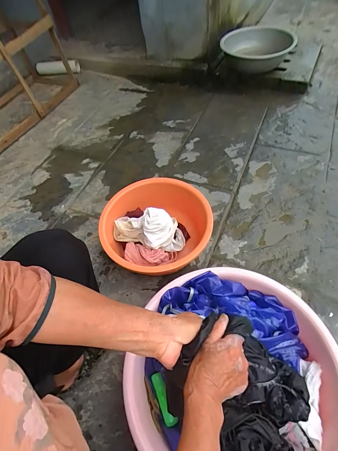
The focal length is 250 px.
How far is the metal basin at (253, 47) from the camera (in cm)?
136.8
